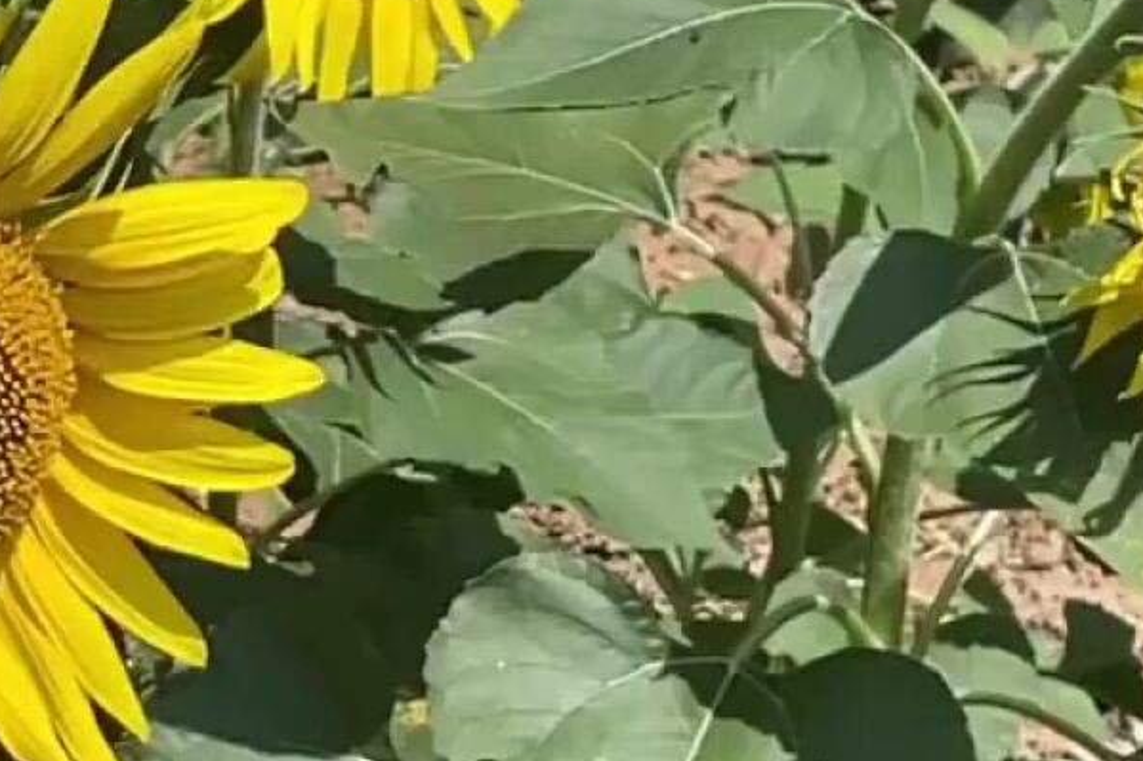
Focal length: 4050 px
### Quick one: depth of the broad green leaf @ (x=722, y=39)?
115.9 cm

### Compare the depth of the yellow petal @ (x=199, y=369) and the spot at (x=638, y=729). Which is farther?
the spot at (x=638, y=729)

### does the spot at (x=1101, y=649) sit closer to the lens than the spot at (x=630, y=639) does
no

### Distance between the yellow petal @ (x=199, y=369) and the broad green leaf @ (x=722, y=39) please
28.7 cm

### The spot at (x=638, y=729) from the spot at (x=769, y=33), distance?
20.4 cm

